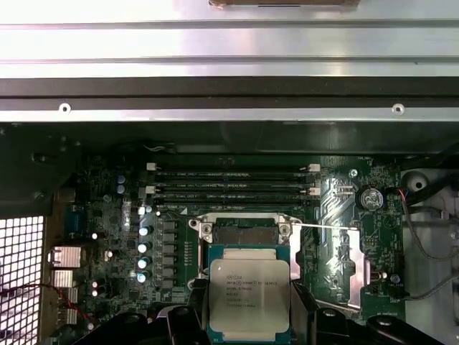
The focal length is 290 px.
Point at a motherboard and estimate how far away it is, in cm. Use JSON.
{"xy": [148, 218], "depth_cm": 26.2}
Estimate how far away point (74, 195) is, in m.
0.241
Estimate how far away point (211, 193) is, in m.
0.261
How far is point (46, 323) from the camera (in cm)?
22.8
